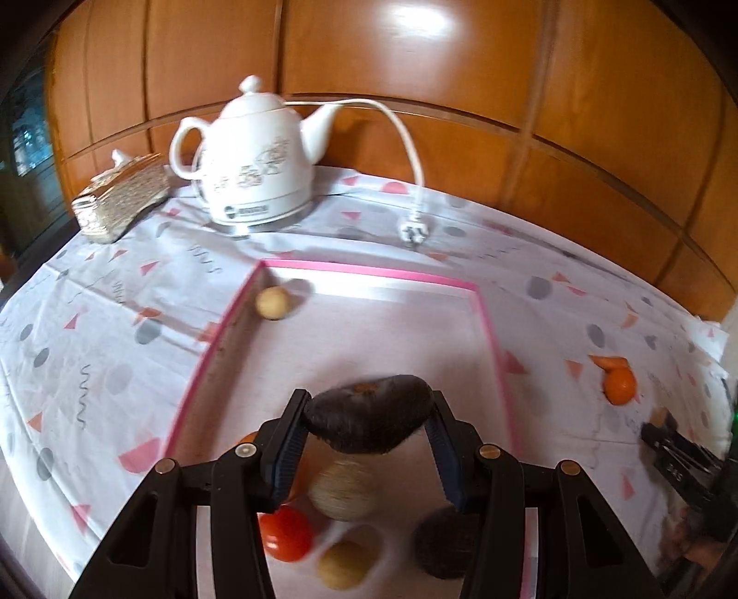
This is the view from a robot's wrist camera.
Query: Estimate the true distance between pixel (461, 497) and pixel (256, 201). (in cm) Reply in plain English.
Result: Somewhere around 32.9 centimetres.
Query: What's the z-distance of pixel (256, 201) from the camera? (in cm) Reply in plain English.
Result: 28.8 centimetres.
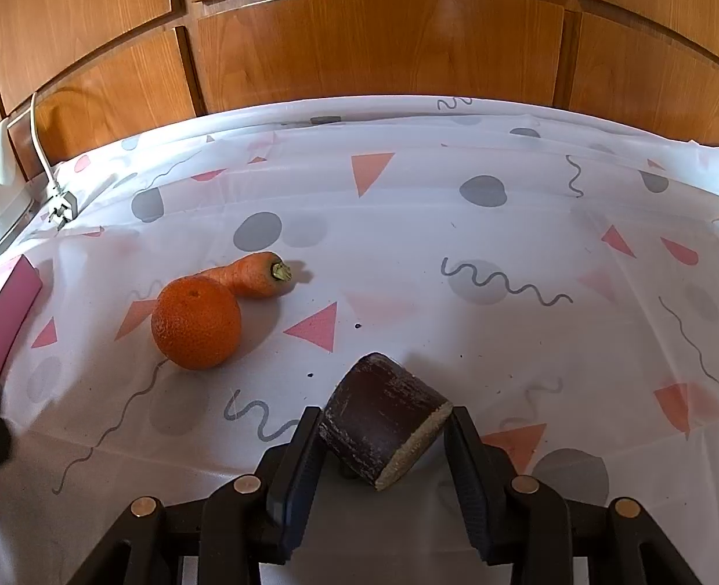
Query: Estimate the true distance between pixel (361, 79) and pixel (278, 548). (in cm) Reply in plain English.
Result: Somewhere around 36.4 centimetres.
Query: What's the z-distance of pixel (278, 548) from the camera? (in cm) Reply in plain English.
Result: 6.0 centimetres.
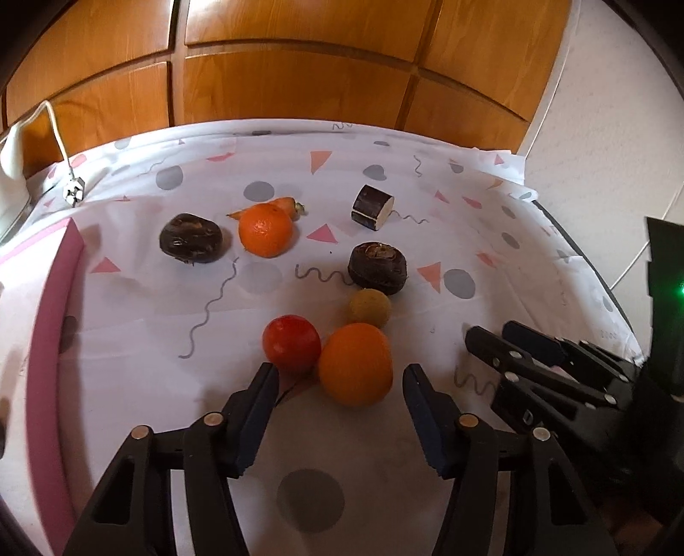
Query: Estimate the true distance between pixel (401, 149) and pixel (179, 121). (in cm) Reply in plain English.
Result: Somewhere around 36.1 centimetres.
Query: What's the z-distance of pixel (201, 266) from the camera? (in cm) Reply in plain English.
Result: 16.5 centimetres.
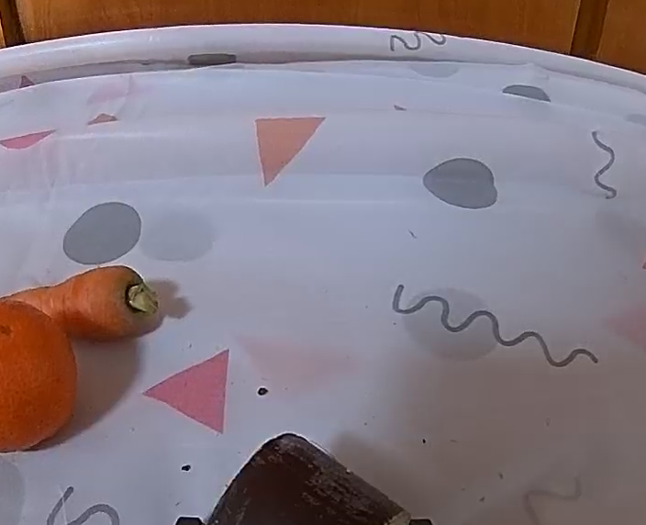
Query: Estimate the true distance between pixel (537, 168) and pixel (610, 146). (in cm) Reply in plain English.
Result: Somewhere around 3.6 centimetres.
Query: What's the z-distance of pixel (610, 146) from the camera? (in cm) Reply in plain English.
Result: 21.8 centimetres.
